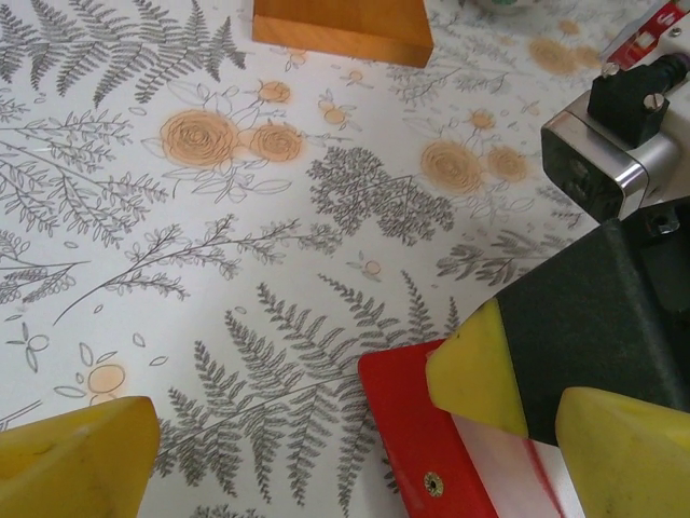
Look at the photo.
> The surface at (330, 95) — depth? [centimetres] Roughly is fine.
Roughly 26 centimetres.
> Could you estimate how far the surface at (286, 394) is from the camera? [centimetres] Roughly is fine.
Roughly 18 centimetres.
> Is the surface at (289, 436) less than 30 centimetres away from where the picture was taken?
Yes.
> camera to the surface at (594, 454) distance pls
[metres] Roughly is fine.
Roughly 0.08 metres.
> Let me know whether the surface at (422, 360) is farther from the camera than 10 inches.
No.
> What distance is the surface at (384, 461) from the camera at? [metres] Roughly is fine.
Roughly 0.17 metres.
